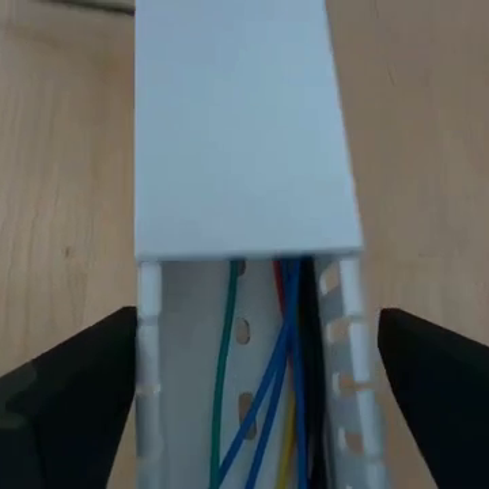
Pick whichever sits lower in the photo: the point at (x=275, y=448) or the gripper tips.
the point at (x=275, y=448)

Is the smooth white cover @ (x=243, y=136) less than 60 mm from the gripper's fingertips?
yes

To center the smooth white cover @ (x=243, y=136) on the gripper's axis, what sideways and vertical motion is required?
left by 6 mm; up by 45 mm

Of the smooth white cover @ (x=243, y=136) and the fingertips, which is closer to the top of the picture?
the smooth white cover @ (x=243, y=136)

